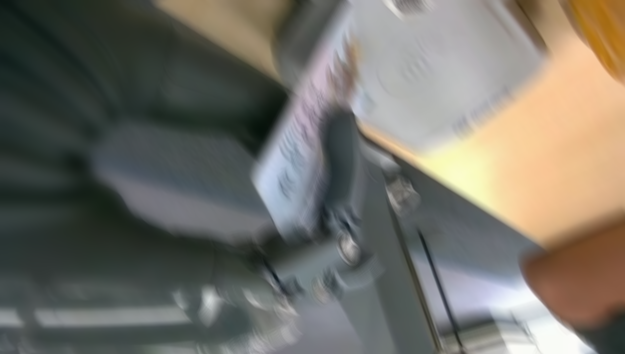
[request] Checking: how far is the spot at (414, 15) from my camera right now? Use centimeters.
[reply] 13.7cm
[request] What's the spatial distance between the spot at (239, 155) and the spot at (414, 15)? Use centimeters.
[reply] 107.4cm
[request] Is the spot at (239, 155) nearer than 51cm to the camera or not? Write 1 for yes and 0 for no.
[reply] 0
